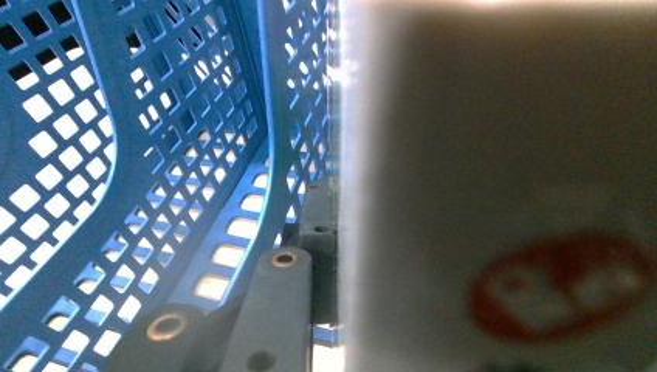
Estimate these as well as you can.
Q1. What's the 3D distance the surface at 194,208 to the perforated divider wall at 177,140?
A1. Approximately 5.4 cm.

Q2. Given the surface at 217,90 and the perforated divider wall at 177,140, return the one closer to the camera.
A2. The perforated divider wall at 177,140.

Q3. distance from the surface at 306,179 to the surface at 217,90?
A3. approx 10.7 cm

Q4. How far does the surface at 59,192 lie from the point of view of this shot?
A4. Around 22.1 cm.

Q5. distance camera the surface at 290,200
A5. I'd estimate 16.5 cm.

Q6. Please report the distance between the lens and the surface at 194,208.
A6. 23.8 cm.

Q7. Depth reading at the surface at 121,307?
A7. The camera is 17.9 cm from the surface at 121,307.

